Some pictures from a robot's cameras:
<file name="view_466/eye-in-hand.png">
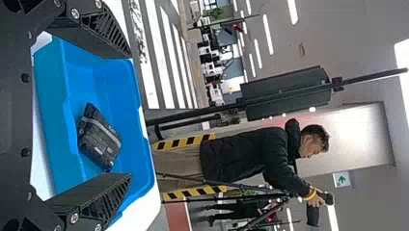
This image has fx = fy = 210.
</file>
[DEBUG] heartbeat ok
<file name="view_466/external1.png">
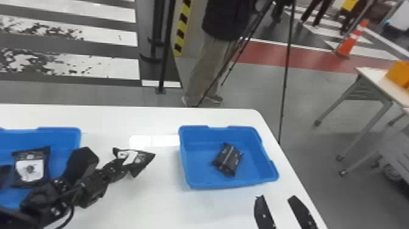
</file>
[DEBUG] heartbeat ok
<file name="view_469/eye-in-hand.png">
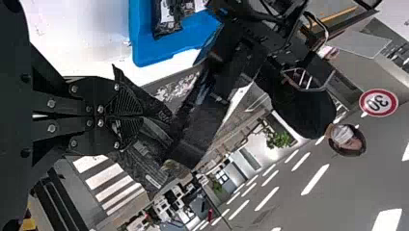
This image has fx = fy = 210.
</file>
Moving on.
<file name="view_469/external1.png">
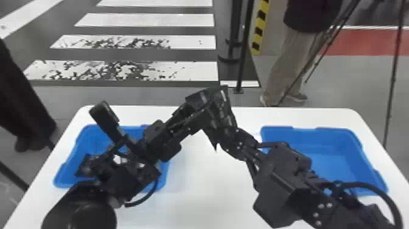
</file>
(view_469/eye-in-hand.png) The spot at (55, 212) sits 1.31 meters from the camera.
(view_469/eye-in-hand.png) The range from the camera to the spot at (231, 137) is 7.51 meters.
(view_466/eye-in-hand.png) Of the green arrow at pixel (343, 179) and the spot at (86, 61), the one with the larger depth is the green arrow at pixel (343, 179).
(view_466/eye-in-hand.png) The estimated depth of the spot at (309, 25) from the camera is 3.61 meters.
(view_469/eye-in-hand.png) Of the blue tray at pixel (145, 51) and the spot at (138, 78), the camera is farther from the spot at (138, 78).
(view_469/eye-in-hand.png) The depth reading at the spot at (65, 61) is 0.46 meters.
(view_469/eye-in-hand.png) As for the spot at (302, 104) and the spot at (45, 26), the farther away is the spot at (302, 104).
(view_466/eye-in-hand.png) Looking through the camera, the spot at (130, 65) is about 0.52 meters away.
